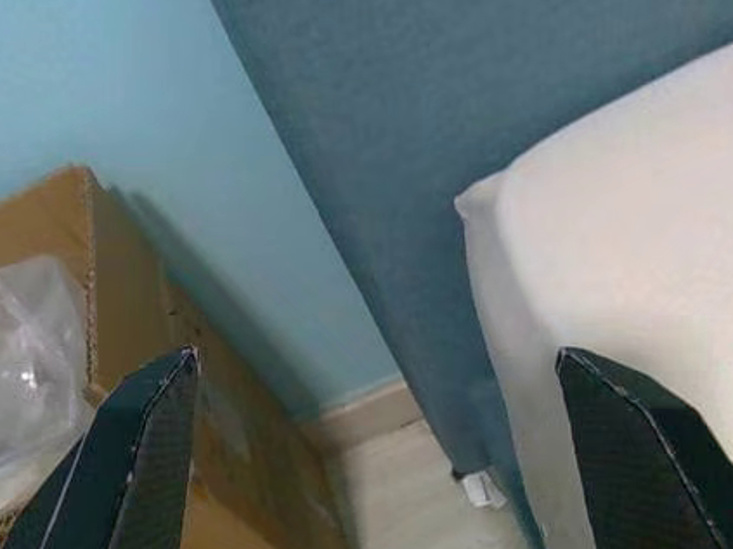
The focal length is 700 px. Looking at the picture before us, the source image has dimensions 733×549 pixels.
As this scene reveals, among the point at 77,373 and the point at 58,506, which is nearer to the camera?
the point at 58,506

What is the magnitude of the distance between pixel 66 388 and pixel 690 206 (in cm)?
28.8

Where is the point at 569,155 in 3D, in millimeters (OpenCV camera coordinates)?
(93, -55, 330)

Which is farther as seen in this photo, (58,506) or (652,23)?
(652,23)

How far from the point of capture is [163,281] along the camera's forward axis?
1.726 feet

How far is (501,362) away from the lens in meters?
0.310

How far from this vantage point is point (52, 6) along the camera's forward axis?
41.6 cm

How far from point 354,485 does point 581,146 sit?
0.560 m

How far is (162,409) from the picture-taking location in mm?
89

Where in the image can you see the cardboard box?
[198,477]

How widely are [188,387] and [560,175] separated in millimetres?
255

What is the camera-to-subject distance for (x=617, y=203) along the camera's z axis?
0.976 ft

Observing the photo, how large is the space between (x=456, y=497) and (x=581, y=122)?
512 mm

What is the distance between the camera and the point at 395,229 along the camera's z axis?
0.428 m

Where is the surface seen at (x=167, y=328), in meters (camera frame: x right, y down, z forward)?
(-0.140, 0.038, 0.479)

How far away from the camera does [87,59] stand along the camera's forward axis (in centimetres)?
44.2

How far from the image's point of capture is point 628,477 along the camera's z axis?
9.1cm

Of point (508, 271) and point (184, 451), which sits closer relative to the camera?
point (184, 451)
